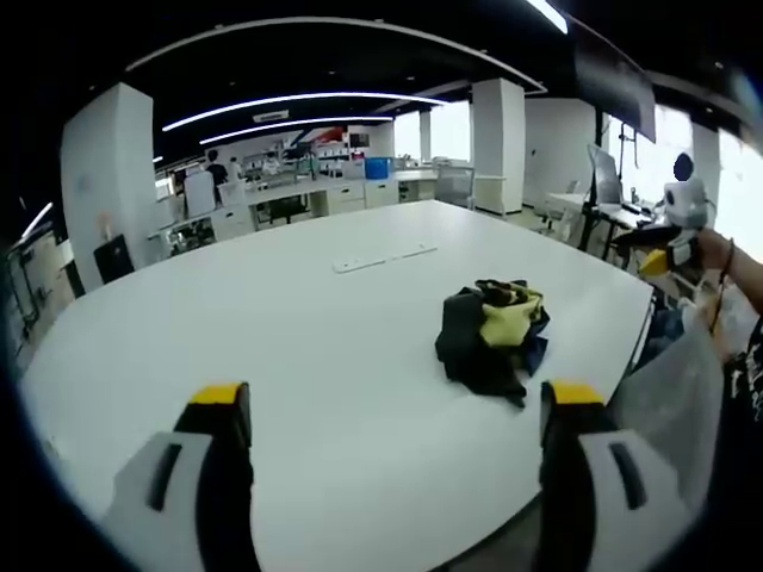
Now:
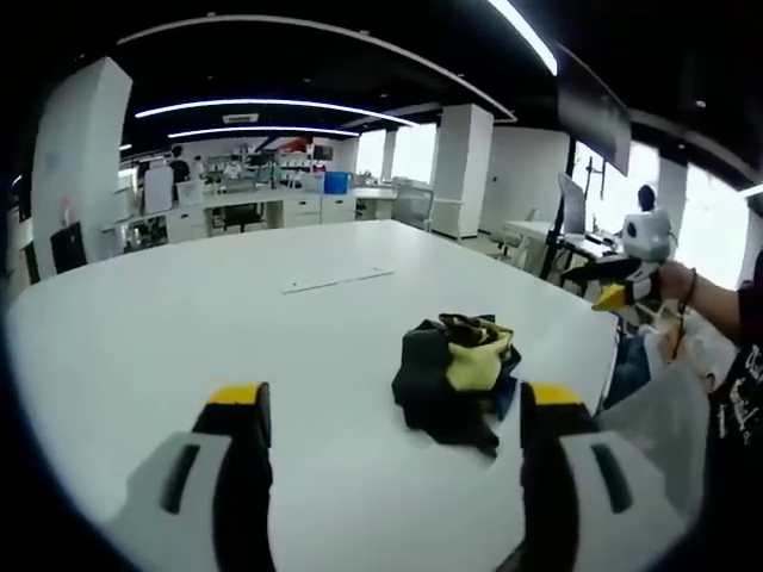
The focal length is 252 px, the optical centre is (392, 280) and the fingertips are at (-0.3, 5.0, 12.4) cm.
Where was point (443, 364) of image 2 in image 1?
[477, 323]
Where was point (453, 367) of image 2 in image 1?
[486, 326]
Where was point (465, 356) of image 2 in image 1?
[496, 316]
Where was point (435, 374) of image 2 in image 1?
[471, 333]
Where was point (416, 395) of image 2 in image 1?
[455, 352]
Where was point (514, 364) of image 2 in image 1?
[543, 324]
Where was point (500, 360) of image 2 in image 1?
[529, 320]
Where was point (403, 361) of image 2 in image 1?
[444, 323]
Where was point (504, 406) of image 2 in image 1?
[533, 364]
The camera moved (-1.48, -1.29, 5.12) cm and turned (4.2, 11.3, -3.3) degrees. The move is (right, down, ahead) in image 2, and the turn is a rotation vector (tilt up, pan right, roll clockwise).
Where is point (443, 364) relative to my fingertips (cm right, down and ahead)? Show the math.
Match in image 1: (477, 323)
Lens distortion: too large to triangulate
Estimated depth ≈ 27.7 cm
Right of the camera ≈ 6.0 cm
Down from the camera ≈ 9.8 cm
Offset = (right, down, depth) − fingertips = (6.0, 9.8, 27.7) − (-0.3, 5.0, 12.4) = (6.3, 4.8, 15.3) cm
Between the fingers? no
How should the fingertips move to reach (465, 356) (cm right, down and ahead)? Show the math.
Match in image 1: (496, 316)
Lens distortion: too large to triangulate
Estimated depth ≈ 27.6 cm
Right of the camera ≈ 8.6 cm
Down from the camera ≈ 9.0 cm
Offset = (right, down, depth) − fingertips = (8.6, 9.0, 27.6) − (-0.3, 5.0, 12.4) = (8.9, 4.0, 15.2) cm
Between the fingers? no
